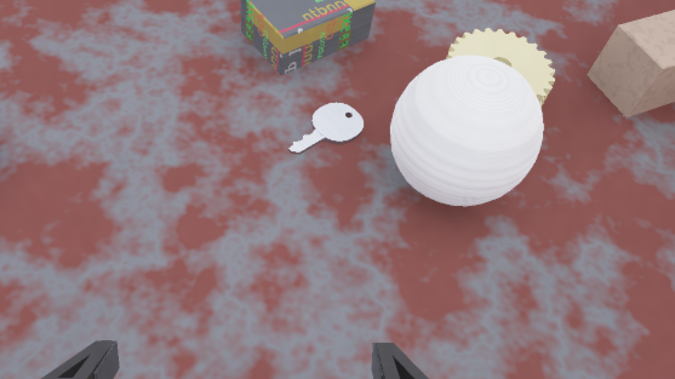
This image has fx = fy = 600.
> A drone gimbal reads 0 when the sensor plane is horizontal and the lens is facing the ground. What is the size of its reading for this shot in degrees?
38°
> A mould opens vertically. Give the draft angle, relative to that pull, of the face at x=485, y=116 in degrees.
56°
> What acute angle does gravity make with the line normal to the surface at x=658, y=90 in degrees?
90°
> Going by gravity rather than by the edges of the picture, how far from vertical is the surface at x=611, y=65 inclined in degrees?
0°
